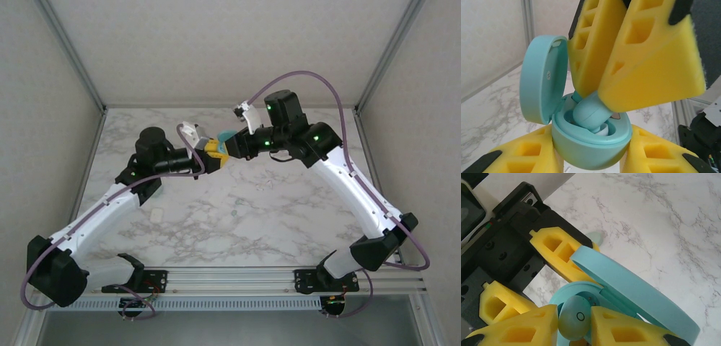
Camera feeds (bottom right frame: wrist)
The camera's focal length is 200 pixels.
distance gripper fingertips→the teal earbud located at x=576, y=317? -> ~0.6 centimetres
